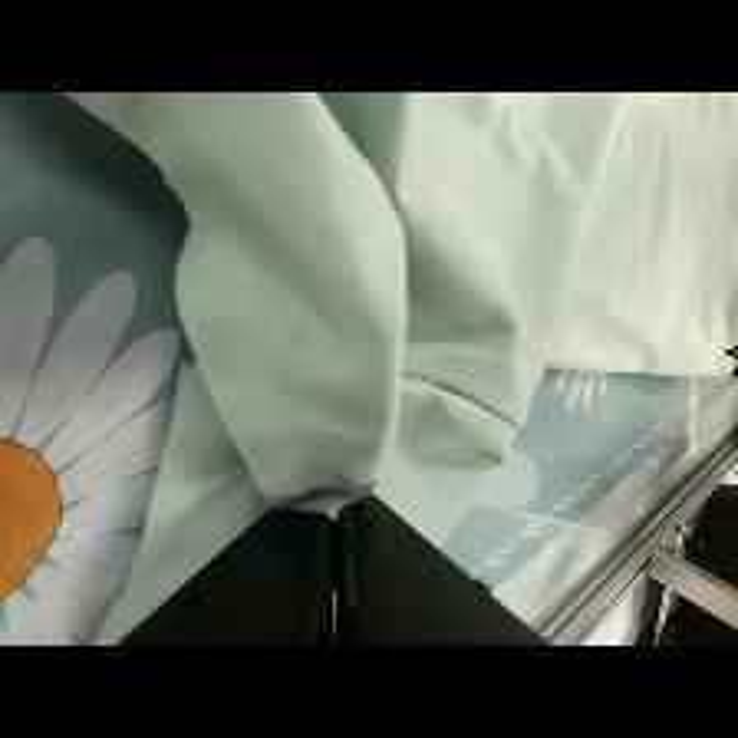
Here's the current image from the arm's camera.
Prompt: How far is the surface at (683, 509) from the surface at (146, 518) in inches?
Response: 22.0 inches

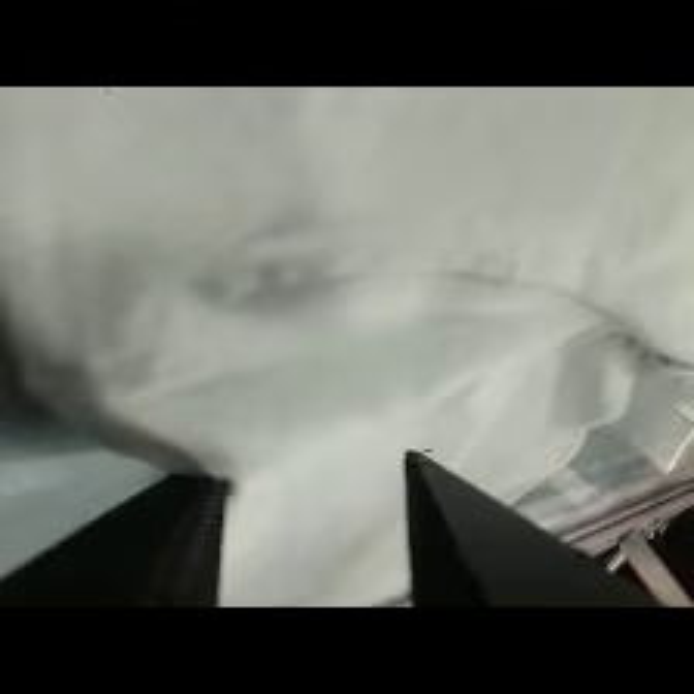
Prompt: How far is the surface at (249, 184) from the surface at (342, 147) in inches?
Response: 0.7 inches

